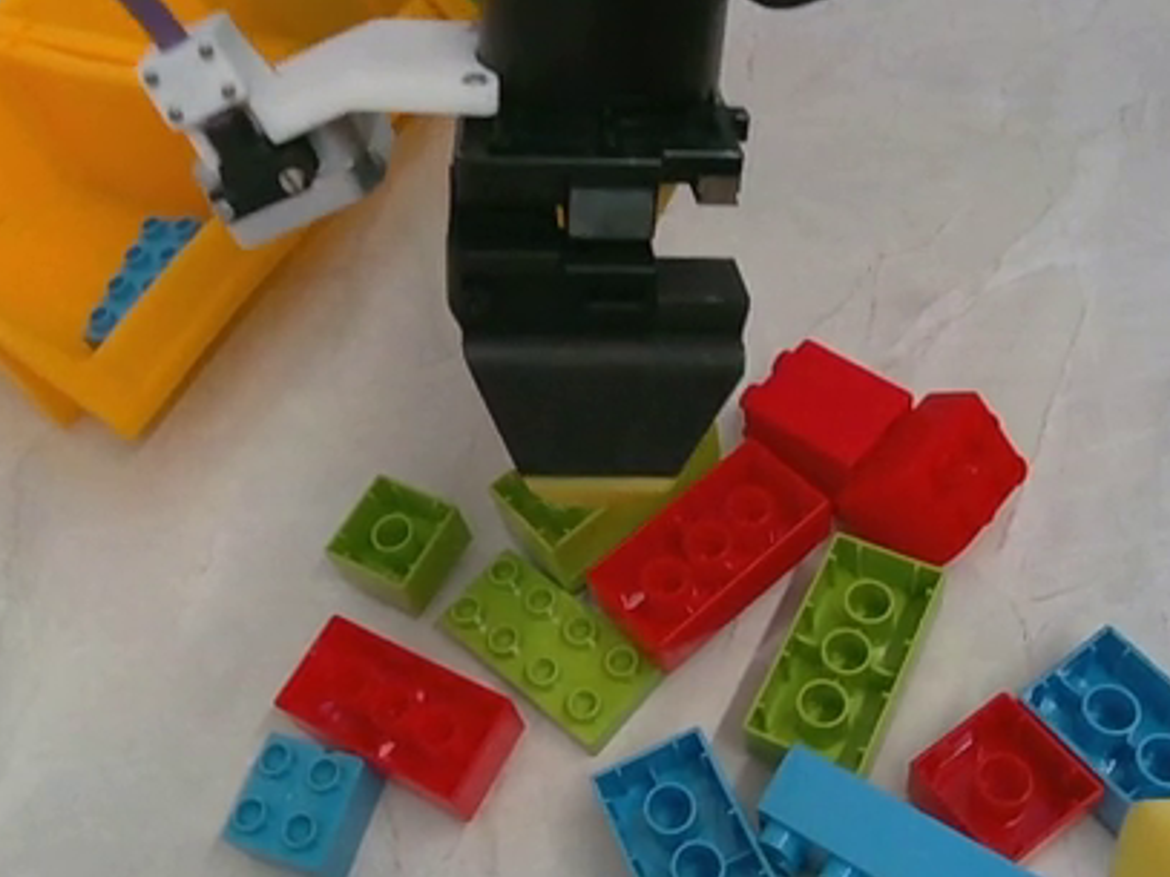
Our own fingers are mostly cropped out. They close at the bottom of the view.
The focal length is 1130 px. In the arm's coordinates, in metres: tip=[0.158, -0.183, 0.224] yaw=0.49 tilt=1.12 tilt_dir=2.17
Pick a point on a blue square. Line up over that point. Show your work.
Blue square: at (306, 806)
Where the gripper would land: below the picture
Offset right in the picture: about -0.107 m
Offset up in the picture: about 0.078 m
Picture right, in the arm's axes = (cos(yaw), sin(yaw)) = (cos(0.49), sin(0.49)) = (0.882, 0.471)
Picture up, in the arm's axes = (-sin(yaw), cos(yaw)) = (-0.471, 0.882)
Move = offset right * picture right + offset up * picture up = -0.107 * (0.882, 0.471) + 0.078 * (-0.471, 0.882) = (-0.131, 0.018) m
Goal = tip + move = (0.158, -0.183) + (-0.131, 0.018) = (0.027, -0.165) m
Length of the move = sqrt((-0.131)^2 + 0.018^2) = 0.132 m
Lined up before the move (within 0.02 m)? 0.132 >= 0.02, so no
